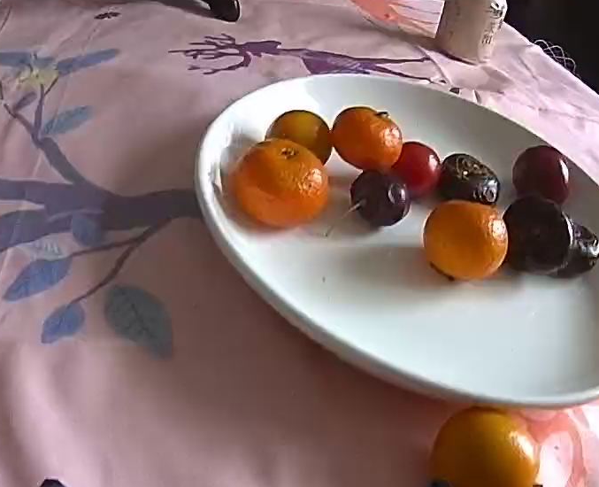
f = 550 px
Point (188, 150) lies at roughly 30.9 cm from the camera.
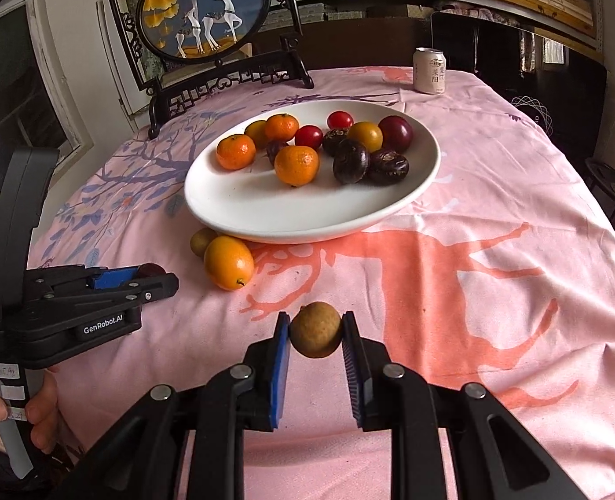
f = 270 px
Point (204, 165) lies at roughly 28.1 cm from the camera.
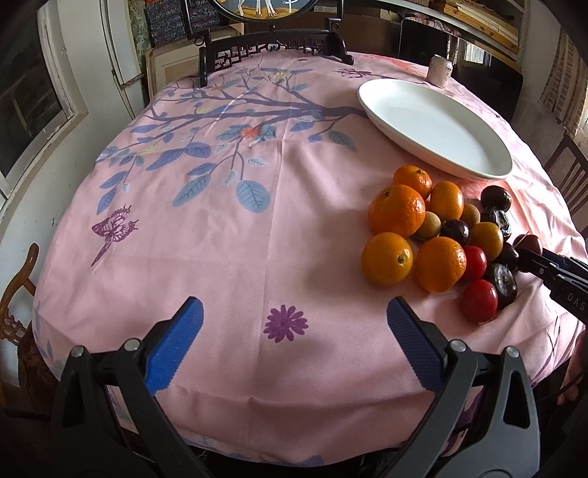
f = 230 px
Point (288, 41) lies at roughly 42.3 cm from the camera.
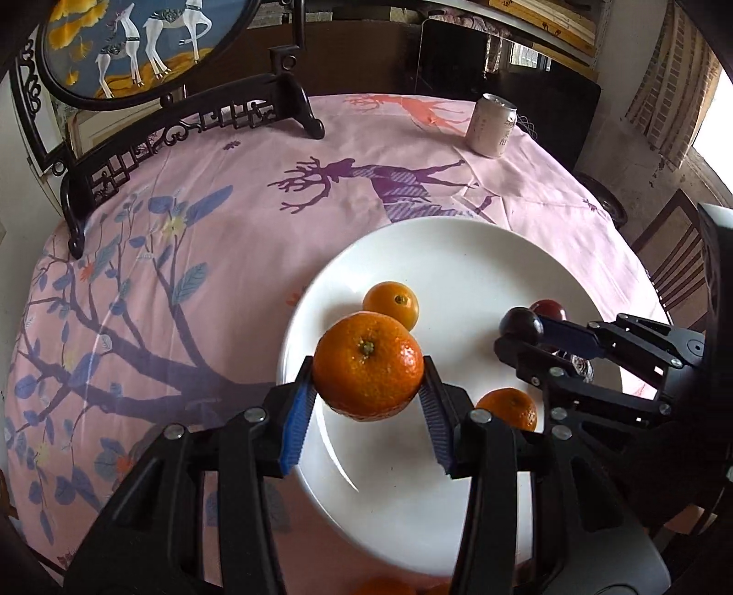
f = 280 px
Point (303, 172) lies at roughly 28.8 cm from the camera.
